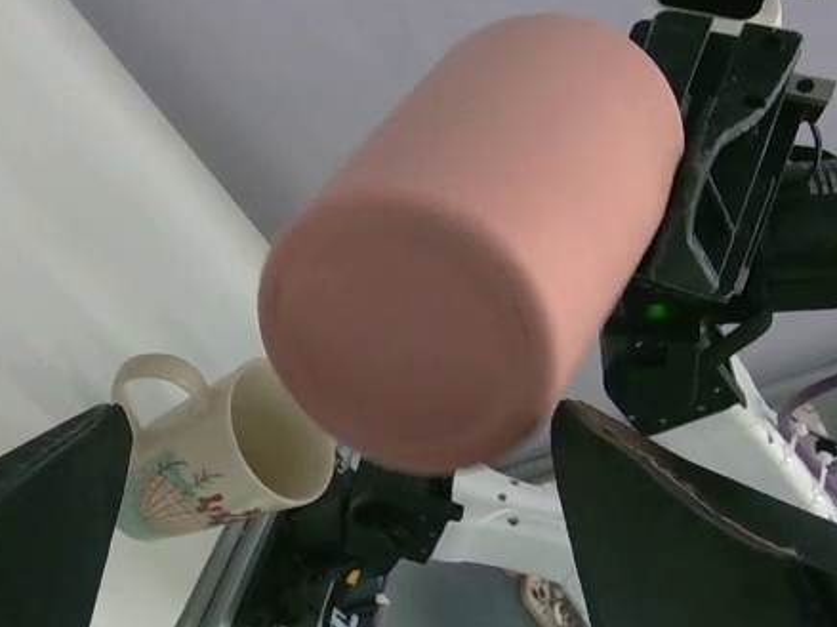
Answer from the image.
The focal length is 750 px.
Q: remaining gripper advance to the mug at pixel x=235, y=452? Answer in a sentence.
A: In the pointing direction, the distance still to close between the jaws and the mug at pixel x=235, y=452 is 131 millimetres.
Q: Exercise: find the lateral displacement from the fingertips to the salmon-pink tumbler. Answer in a sentence.
A: The side offset from the fingertips to the salmon-pink tumbler works out to 17 millimetres right.
Q: gripper pushed 200 millimetres where it points... still short of the handle at pixel x=155, y=366? Write 1 for yes and 0 for no.
A: 0
Q: Which side would I find the handle at pixel x=155, y=366 on relative to my fingers, left or right? Answer in a sentence.
A: To reach the handle at pixel x=155, y=366, the hand has to go left.
